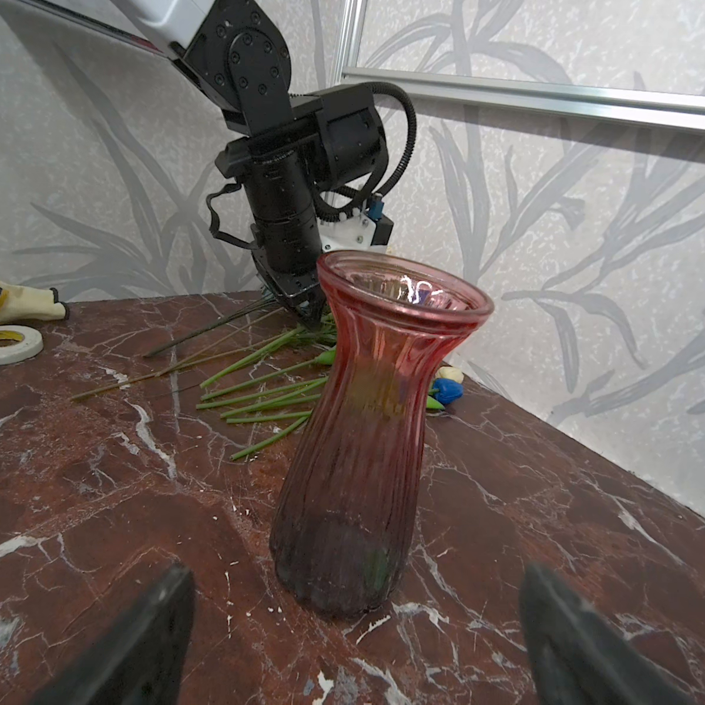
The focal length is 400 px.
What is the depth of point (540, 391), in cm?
62.8
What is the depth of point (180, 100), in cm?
64.1
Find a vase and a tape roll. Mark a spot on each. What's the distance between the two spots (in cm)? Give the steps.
Vase: pixel (408, 312), depth ≈ 18.0 cm
Tape roll: pixel (24, 346), depth ≈ 44.8 cm
Offset in the image plane ≈ 39.7 cm
Depth offset = 44.8 - 18.0 = 26.8 cm
Straight-line distance = √(offset in the image plane² + depth offset²) = √(39.7² + 26.8²) = 47.9 cm
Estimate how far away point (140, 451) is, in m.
0.37
